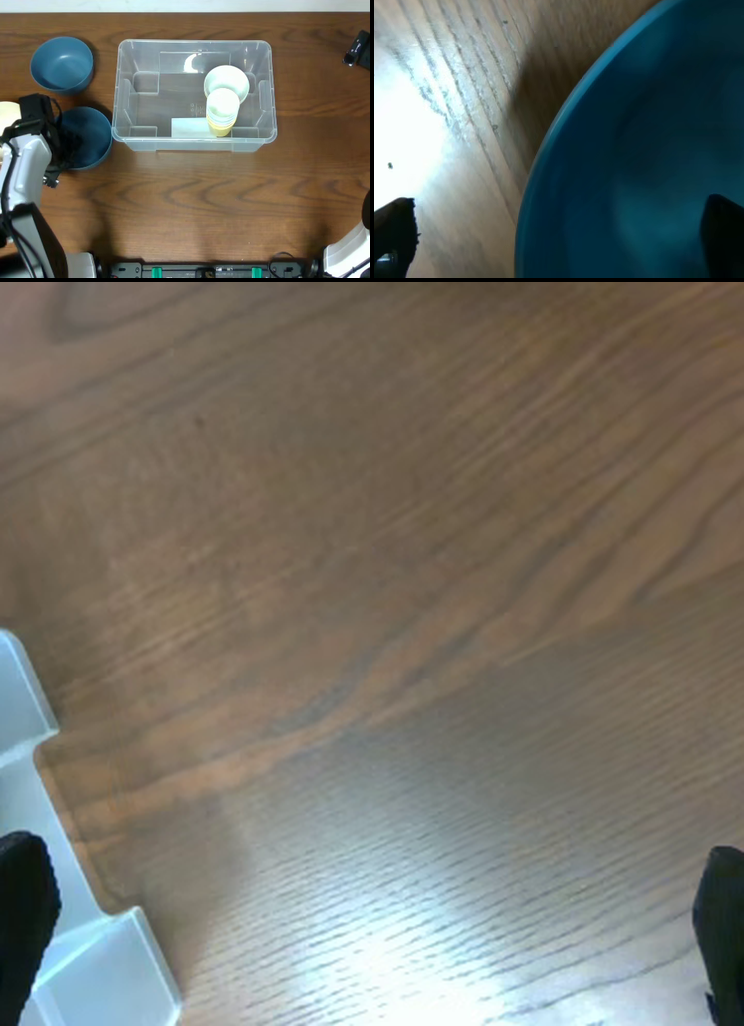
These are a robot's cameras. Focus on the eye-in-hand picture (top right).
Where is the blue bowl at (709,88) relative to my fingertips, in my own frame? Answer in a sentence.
From the current fingertip position, the blue bowl at (709,88) is reached by moving 6.9 cm right, 1.5 cm up and 5.6 cm forward.
